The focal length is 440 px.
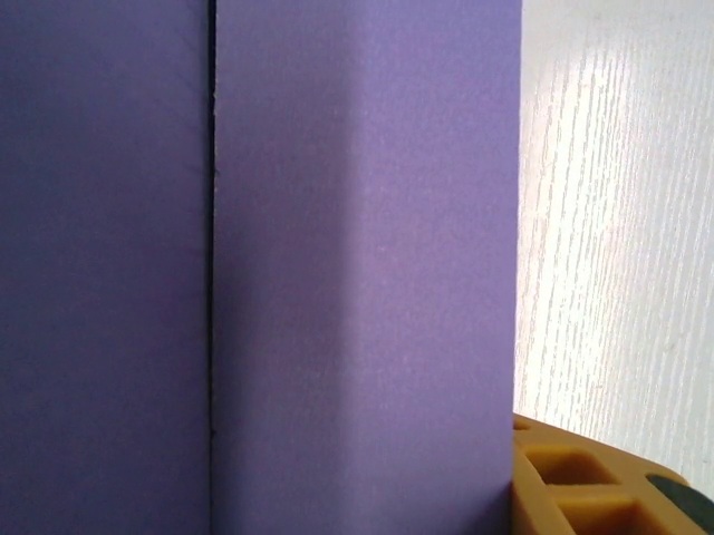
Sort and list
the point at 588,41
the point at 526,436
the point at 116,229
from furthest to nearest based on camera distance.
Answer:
the point at 588,41 > the point at 526,436 > the point at 116,229

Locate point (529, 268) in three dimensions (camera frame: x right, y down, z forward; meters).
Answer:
(0.064, 0.000, 0.159)

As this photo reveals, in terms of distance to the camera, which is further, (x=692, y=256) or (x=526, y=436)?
(x=692, y=256)

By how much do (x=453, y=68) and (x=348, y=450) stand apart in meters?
0.049

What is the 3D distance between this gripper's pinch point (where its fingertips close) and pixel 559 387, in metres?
0.101

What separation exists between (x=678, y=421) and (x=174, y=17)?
199 millimetres

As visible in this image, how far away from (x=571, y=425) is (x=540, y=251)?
66 mm

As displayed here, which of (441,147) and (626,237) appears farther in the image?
(626,237)

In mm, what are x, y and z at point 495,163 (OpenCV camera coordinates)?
(19, -14, 57)

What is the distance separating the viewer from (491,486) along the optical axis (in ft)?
0.185

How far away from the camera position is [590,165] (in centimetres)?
15.6

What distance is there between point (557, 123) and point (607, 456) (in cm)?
12.5

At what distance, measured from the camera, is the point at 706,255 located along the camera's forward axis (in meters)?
0.157

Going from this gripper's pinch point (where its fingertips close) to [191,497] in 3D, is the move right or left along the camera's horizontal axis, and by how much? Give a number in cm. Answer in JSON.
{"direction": "left", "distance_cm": 2.3}

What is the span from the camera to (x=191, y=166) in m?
0.053

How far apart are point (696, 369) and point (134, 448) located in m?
0.188

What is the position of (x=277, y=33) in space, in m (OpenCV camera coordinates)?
(-0.009, -0.028, 0.053)

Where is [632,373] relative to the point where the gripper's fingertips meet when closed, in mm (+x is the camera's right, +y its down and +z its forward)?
(101, 5, 67)

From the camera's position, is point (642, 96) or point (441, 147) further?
point (642, 96)

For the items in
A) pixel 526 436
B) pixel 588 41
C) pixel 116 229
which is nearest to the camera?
pixel 116 229

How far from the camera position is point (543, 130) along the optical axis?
156 millimetres

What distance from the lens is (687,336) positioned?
0.522 feet

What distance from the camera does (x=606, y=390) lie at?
16.0 centimetres

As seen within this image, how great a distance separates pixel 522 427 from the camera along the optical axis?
7.7cm

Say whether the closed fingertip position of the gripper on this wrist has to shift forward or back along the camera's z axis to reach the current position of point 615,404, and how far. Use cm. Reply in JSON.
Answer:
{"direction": "forward", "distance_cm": 6.8}

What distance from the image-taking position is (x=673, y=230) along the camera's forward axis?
0.515ft

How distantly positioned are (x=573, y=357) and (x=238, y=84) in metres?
0.154
